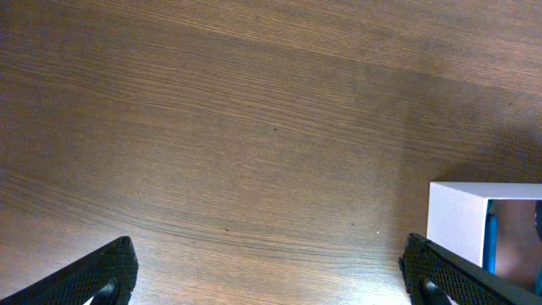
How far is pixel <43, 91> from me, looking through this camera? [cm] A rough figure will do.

Approx. 35 centimeters.

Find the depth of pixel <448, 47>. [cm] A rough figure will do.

Approx. 35 centimeters.

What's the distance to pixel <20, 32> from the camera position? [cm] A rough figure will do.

Approx. 34 centimeters.

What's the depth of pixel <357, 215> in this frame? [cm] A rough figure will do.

Approx. 36 centimeters.

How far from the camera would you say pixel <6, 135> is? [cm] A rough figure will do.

Approx. 35 centimeters.

